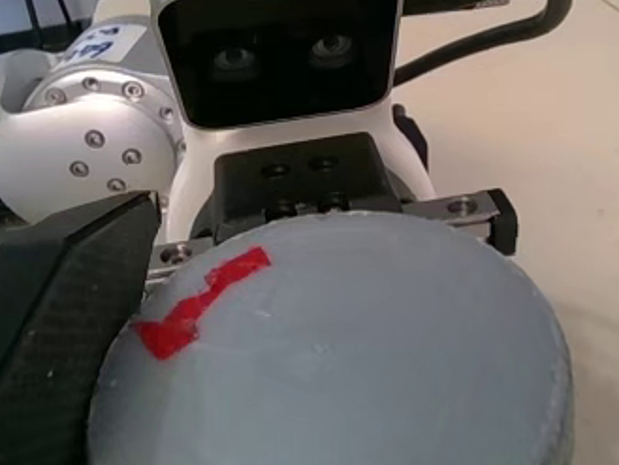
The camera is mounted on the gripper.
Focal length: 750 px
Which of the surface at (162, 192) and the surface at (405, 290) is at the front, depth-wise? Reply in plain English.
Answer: Comparing the surface at (162, 192) with the surface at (405, 290), the nearer to the camera is the surface at (405, 290).
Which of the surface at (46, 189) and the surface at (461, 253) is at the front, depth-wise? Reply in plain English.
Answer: Comparing the surface at (46, 189) with the surface at (461, 253), the nearer to the camera is the surface at (461, 253).
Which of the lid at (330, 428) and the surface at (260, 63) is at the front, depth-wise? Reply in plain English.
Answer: Comparing the lid at (330, 428) with the surface at (260, 63), the nearer to the camera is the lid at (330, 428).
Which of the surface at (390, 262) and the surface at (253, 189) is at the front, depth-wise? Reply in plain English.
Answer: Comparing the surface at (390, 262) with the surface at (253, 189), the nearer to the camera is the surface at (390, 262).
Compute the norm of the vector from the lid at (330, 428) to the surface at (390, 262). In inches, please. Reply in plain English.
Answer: distance from the lid at (330, 428) to the surface at (390, 262) is roughly 0.9 in
